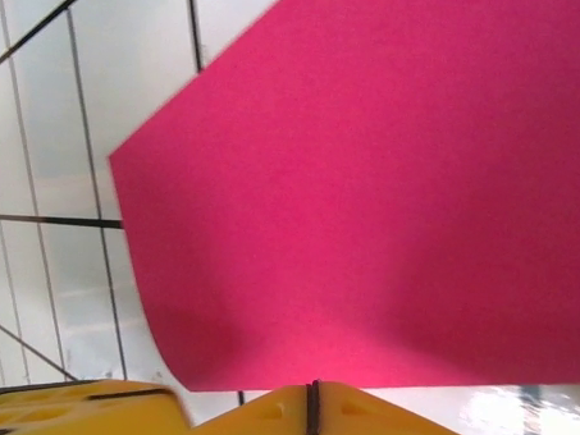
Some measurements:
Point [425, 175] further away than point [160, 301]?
No.
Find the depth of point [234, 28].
14.5cm.
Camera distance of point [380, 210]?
11.5cm.
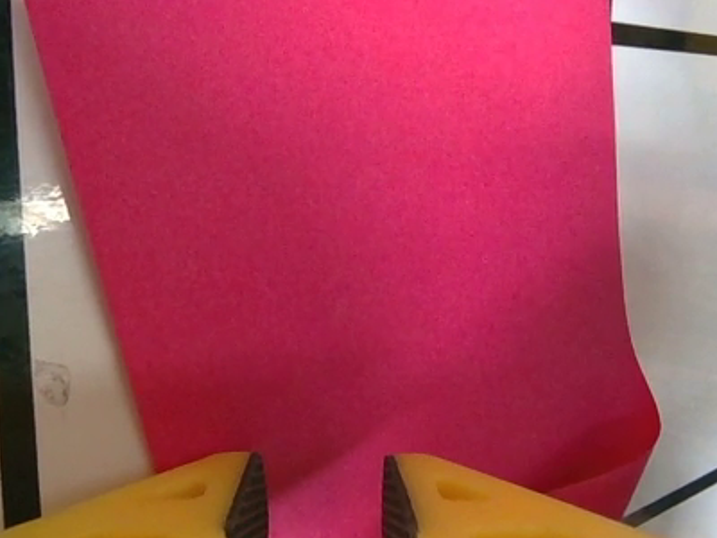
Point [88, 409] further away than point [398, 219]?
No.
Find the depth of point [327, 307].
9.8cm.
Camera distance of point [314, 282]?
9.6cm.
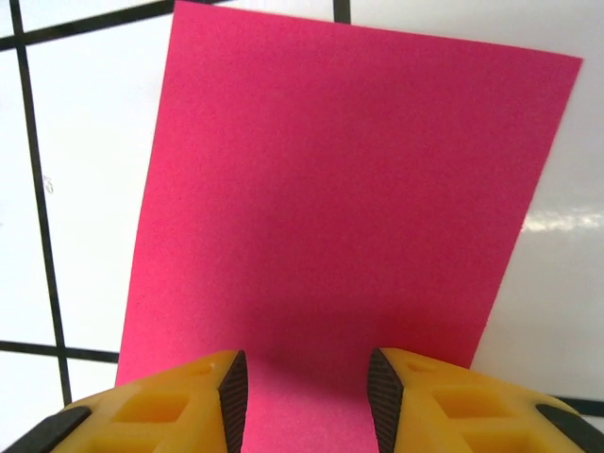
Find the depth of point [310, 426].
10.1cm.
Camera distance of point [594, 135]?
7.4cm.
